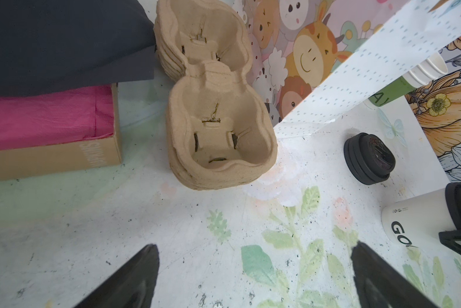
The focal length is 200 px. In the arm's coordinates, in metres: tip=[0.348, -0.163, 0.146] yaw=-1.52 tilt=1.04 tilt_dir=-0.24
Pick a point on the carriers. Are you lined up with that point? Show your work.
Carriers: at (219, 126)
Spot straight below the gripper: (195, 260)
Offset right in the image ~ 0.004 m
Offset up in the image ~ 0.130 m
Image right, in the arm's axes = (cos(yaw), sin(yaw)) = (cos(-1.52), sin(-1.52)) = (0.051, -0.999)
Image up, in the arm's axes = (-sin(yaw), cos(yaw)) = (0.999, 0.051)
Move = offset right * image right + offset up * image up = 0.004 * (0.051, -0.999) + 0.130 * (0.999, 0.051) = (0.130, 0.003) m
Target = tip + move = (0.348, -0.163) + (0.130, 0.003) = (0.478, -0.160) m
Distance to move = sqrt(0.130**2 + 0.003**2) = 0.130 m
Lined up (within 0.02 m)? 0.130 >= 0.02, so no
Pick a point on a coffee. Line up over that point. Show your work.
Coffee: at (416, 220)
Spot straight below the gripper: (195, 260)
Offset right in the image ~ 0.311 m
Offset up in the image ~ 0.045 m
Image right, in the arm's axes = (cos(yaw), sin(yaw)) = (cos(-1.52), sin(-1.52)) = (0.051, -0.999)
Image up, in the arm's axes = (-sin(yaw), cos(yaw)) = (0.999, 0.051)
Move = offset right * image right + offset up * image up = 0.311 * (0.051, -0.999) + 0.045 * (0.999, 0.051) = (0.061, -0.308) m
Target = tip + move = (0.348, -0.163) + (0.061, -0.308) = (0.409, -0.471) m
Distance to move = sqrt(0.061**2 + (-0.308)**2) = 0.314 m
Lined up to begin with (within 0.02 m)? 0.314 >= 0.02, so no
